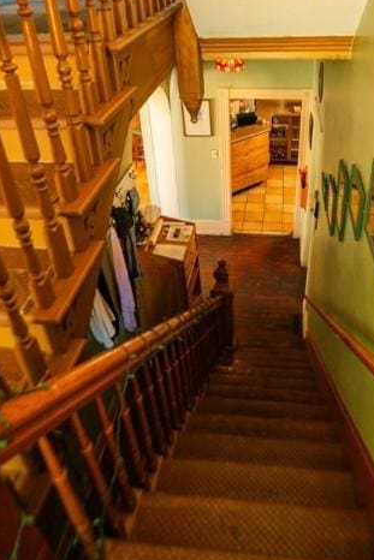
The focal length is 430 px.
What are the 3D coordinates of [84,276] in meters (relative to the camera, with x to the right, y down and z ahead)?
(-0.35, -0.02, 1.56)

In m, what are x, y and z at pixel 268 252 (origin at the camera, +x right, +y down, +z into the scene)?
(1.21, -0.41, 6.28)

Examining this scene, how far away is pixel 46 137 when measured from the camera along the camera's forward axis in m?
1.69

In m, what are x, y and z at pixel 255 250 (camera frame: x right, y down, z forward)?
(1.03, -0.46, 6.38)

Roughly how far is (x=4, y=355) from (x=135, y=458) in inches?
22.5

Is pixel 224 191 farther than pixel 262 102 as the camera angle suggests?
No

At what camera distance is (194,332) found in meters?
2.91

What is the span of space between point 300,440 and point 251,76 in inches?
186

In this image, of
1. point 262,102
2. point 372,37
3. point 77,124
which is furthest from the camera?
point 262,102

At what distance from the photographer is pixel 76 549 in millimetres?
1341

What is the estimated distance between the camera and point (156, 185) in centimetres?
658

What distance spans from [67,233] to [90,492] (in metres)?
0.96

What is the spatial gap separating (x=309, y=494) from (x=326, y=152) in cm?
264

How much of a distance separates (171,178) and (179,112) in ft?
3.30

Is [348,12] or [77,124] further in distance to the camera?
[348,12]

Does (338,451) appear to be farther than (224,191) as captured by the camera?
No

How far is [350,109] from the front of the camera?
235cm

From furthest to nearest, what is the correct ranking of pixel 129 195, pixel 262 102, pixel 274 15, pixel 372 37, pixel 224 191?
1. pixel 262 102
2. pixel 224 191
3. pixel 129 195
4. pixel 274 15
5. pixel 372 37

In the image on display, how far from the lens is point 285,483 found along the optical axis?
182 centimetres

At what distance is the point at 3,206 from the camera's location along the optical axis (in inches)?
61.5

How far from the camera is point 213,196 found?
21.2ft

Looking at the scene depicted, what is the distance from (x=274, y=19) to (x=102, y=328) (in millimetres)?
2129

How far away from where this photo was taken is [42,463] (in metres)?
1.31
